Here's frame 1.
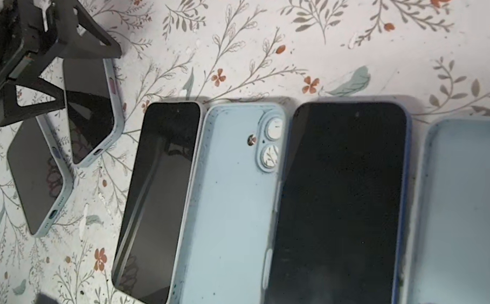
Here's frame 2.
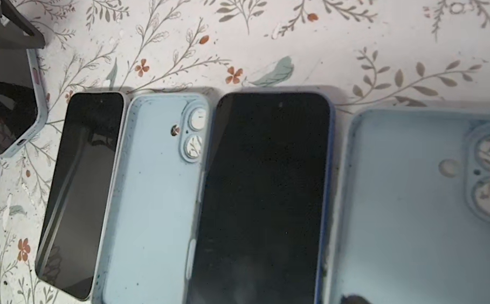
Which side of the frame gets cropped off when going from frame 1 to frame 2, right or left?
Left.

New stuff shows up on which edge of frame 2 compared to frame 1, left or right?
Right.

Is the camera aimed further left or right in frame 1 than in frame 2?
Left.

